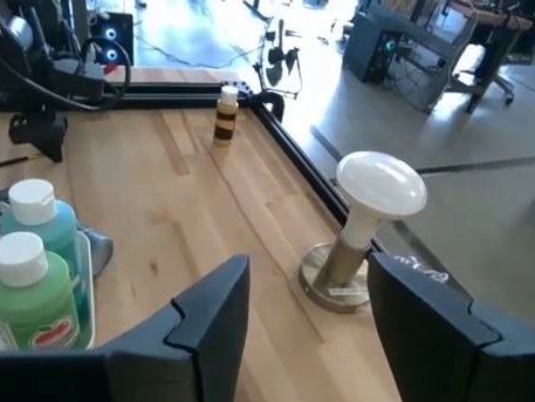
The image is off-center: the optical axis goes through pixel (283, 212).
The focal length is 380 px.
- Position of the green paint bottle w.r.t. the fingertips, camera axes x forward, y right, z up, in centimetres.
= (12.1, -16.5, -2.7)
